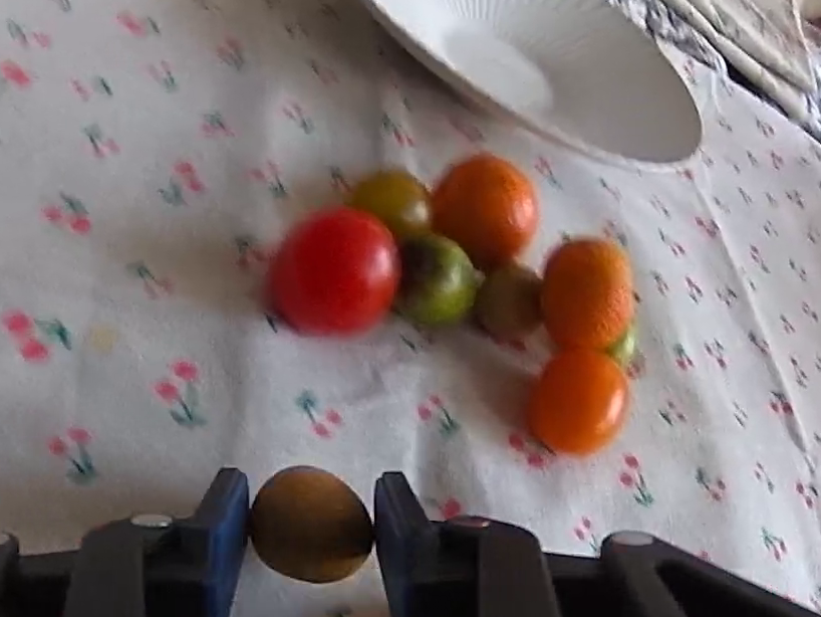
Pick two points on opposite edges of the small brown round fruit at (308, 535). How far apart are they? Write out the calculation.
Actual size ≈ 2.2 cm
Edges: (290, 576), (335, 475)
Apparent size = √((335 − 290)² + (576 − 475)²) = 111 px
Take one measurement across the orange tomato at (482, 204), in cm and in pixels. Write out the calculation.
Actual size ≈ 3.7 cm
Edges: (446, 174), (528, 243)
Apparent size = √((528 − 446)² + (243 − 174)²) = 107 px
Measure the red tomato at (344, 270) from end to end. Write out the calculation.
Actual size ≈ 3.7 cm
Edges: (271, 270), (398, 270)
Apparent size = 398 − 271 = 127 px
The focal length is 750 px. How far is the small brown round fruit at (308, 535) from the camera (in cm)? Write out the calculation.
Distance = focal length × actual size / apparent size = 750 × 2.2 / 111 = 14.9 cm
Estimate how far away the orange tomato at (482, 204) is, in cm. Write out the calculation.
Distance = focal length × actual size / apparent size = 750 × 3.7 / 107 = 25.9 cm
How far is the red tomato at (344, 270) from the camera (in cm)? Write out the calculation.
Distance = focal length × actual size / apparent size = 750 × 3.7 / 127 = 21.9 cm
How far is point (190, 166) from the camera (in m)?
0.25
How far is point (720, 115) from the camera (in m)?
0.46
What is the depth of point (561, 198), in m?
0.33
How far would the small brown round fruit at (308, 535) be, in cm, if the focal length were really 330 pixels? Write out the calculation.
Distance = focal length × actual size / apparent size = 330 × 2.2 / 111 = 6.5 cm
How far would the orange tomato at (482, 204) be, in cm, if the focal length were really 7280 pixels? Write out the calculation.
Distance = focal length × actual size / apparent size = 7280 × 3.7 / 107 = 251.7 cm
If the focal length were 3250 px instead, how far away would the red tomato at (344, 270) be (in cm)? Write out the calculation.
Distance = focal length × actual size / apparent size = 3250 × 3.7 / 127 = 94.7 cm
